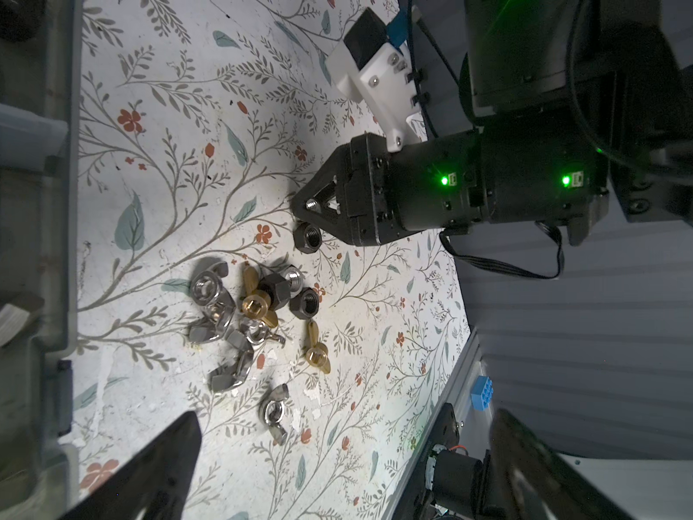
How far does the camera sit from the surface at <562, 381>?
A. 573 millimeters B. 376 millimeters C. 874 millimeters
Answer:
A
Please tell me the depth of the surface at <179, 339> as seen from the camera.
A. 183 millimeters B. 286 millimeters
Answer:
A
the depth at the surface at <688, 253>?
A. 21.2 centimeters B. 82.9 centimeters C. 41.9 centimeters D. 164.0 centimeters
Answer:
C
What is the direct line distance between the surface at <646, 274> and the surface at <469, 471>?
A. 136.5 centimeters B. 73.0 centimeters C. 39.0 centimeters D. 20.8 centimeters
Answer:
C
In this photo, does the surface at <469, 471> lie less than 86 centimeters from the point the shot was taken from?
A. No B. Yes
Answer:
B
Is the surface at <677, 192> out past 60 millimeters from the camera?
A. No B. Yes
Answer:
B
